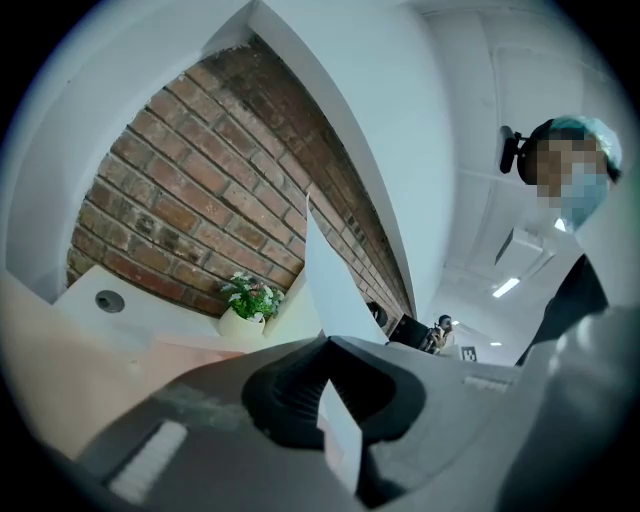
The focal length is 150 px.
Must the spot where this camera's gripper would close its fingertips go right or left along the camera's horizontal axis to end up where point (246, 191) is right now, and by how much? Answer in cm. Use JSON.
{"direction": "left", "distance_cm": 20.5}

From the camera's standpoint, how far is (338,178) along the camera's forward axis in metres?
0.510

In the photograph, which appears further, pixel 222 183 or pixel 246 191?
pixel 246 191

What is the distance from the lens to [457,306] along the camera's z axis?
10.847 feet

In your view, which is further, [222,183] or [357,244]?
[357,244]

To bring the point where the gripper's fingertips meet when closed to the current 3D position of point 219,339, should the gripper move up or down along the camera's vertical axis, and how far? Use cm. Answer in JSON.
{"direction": "down", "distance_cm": 11.3}

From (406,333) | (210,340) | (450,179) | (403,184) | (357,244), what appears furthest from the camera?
(406,333)

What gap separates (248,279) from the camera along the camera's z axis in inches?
15.83

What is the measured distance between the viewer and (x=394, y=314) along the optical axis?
5.545 feet

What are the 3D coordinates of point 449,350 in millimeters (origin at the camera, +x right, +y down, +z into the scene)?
(230, 167, 203)

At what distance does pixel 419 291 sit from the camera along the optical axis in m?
1.572

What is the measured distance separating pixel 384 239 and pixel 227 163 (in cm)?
83.7

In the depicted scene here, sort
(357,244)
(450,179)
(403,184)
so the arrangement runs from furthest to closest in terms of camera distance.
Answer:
(450,179), (357,244), (403,184)

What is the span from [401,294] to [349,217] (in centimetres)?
133.3

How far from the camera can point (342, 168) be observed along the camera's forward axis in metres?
0.505

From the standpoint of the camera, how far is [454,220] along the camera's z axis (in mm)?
1849

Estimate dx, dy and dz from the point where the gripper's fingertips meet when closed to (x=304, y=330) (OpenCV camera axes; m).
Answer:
(-0.084, 0.228, 0.452)

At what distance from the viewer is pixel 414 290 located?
1.348 m

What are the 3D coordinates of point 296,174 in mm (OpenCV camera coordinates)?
(-81, -253, 411)

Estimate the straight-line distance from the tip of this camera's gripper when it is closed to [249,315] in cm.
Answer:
34.5

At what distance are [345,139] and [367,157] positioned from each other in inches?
3.42

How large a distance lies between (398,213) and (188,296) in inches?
31.01

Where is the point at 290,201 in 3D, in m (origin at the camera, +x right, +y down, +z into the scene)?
(-0.100, -0.174, 0.432)

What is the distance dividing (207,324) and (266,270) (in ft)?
0.761

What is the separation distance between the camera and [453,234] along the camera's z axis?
2076mm

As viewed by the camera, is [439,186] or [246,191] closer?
[246,191]

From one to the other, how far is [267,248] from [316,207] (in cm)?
21.3
